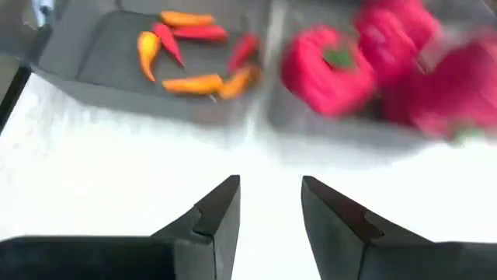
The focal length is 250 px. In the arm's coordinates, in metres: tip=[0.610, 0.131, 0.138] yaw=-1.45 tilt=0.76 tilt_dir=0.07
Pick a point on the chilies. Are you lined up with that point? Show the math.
Chilies: at (169, 41)
Going straight down, the gripper lands at: (253, 216)
Gap right in the image: about -0.091 m
Gap up in the image: about 0.176 m
Image right, in the arm's axes = (cos(yaw), sin(yaw)) = (cos(-1.45), sin(-1.45)) = (0.121, -0.993)
Image up, in the arm's axes = (-sin(yaw), cos(yaw)) = (0.993, 0.121)
Move = gap right * image right + gap up * image up = -0.091 * (0.121, -0.993) + 0.176 * (0.993, 0.121) = (0.164, 0.112) m
Target = tip + move = (0.610, 0.131) + (0.164, 0.112) = (0.774, 0.243) m
Distance to move = sqrt(0.164^2 + 0.112^2) = 0.199 m
Lined up (within 0.02 m)? 0.199 >= 0.02, so no
